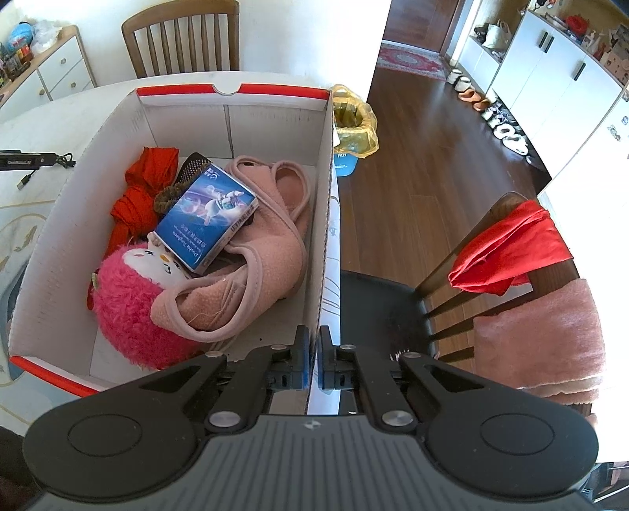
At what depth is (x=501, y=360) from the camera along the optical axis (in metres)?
0.351

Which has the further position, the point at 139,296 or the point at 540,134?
the point at 540,134

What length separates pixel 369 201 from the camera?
1.265 meters

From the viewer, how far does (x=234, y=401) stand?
63 mm

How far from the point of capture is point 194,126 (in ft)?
0.902

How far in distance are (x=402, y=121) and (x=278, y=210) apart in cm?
166.0

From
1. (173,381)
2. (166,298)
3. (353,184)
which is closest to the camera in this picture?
(173,381)

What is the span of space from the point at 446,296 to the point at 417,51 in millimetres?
2652

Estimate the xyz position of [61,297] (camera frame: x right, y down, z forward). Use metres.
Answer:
(-0.202, 0.027, 0.171)

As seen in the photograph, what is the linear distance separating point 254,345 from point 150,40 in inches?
46.09

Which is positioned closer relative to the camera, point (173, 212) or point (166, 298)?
point (166, 298)

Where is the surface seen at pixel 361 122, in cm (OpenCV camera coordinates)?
(20.3, -59.4, 111.9)

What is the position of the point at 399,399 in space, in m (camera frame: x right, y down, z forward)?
(0.021, 0.032, 0.063)

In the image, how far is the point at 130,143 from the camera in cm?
24.5

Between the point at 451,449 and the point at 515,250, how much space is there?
1.305 feet

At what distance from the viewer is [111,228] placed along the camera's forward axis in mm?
239

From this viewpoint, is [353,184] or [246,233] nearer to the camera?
[246,233]

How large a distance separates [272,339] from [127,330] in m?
0.119

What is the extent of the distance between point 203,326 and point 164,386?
9.5 centimetres

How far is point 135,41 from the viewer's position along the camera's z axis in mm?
690

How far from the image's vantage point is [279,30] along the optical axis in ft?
2.824

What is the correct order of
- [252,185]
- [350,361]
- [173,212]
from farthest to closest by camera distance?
[252,185], [173,212], [350,361]

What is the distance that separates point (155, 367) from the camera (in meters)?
0.176
